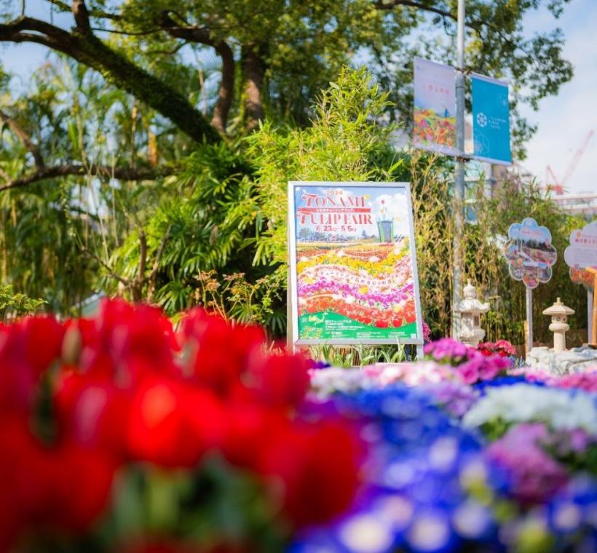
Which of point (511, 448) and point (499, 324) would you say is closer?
point (511, 448)

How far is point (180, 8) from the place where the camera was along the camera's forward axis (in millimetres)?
11125

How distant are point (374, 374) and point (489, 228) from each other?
7.66 meters

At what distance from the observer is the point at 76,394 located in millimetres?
1047

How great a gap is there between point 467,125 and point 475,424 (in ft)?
113

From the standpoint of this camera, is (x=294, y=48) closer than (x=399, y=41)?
Yes

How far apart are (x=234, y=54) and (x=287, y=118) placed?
5.09 ft

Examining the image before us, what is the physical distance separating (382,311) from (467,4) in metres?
10.7

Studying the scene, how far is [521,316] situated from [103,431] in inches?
412

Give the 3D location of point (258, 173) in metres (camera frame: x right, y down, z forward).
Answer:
(-0.49, -1.26, 9.61)

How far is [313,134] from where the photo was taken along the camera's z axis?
8250 mm

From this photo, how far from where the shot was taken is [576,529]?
1.03 meters

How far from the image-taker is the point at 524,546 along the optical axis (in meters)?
0.96

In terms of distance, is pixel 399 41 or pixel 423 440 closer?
pixel 423 440

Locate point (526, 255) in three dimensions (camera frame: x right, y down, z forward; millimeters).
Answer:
(2405, -219, 8305)

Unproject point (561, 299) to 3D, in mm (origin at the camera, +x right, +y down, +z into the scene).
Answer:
(3944, 344, 11812)

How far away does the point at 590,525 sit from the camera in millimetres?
1049

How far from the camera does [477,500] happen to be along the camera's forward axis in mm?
1021

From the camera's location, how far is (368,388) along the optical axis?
190 cm

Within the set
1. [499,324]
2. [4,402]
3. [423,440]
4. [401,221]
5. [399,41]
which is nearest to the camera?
[4,402]

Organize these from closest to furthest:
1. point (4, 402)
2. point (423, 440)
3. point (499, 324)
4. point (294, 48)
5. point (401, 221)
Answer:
point (4, 402) < point (423, 440) < point (401, 221) < point (499, 324) < point (294, 48)

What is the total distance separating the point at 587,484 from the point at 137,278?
9.23 metres

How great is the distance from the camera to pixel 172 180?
15.2 meters
